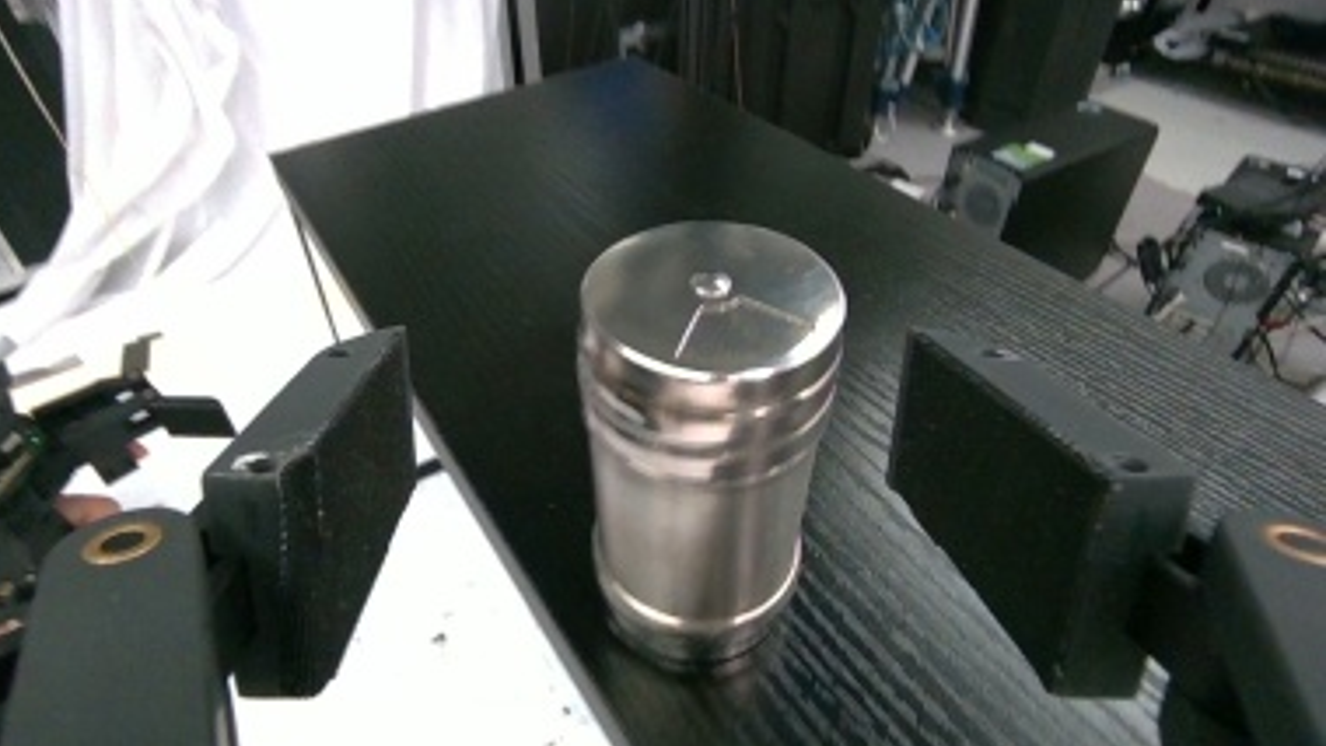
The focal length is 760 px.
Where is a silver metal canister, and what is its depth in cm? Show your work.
Pixel: (711, 299)
Edge pixels: (594, 438), (814, 452)
Size in the image = √((814 - 594)² + (452 - 438)²) = 220 px
Actual size ≈ 3.5 cm
Distance from the camera = focal length × actual size / size in the image = 760 × 3.5 / 220 = 12.1 cm
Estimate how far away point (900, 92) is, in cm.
224.1
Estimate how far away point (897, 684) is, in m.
0.15
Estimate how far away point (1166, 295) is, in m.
1.36
